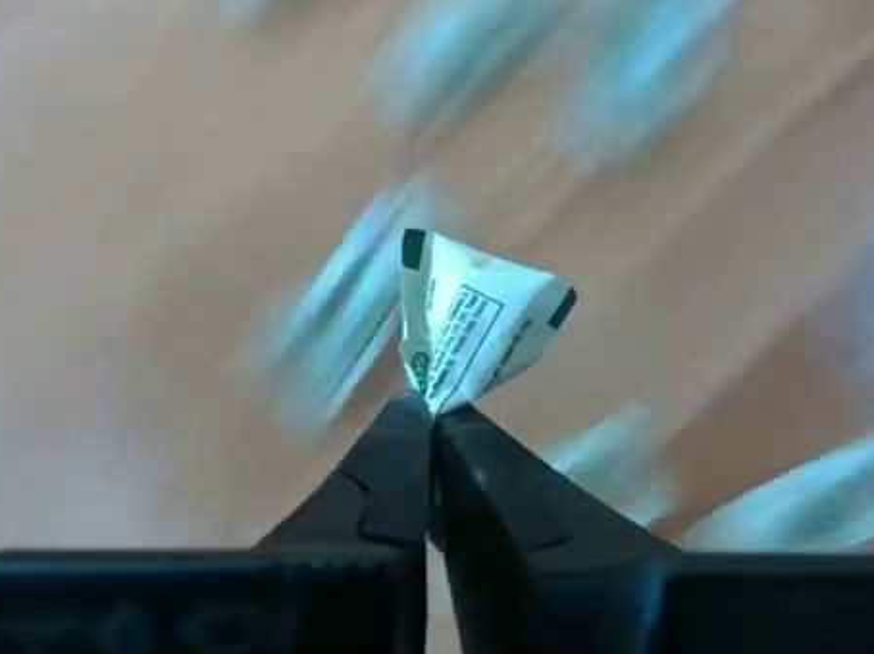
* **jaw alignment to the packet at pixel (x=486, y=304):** Right: 0.8 cm and up: 2.2 cm.
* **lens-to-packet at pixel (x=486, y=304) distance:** 10.3 cm.
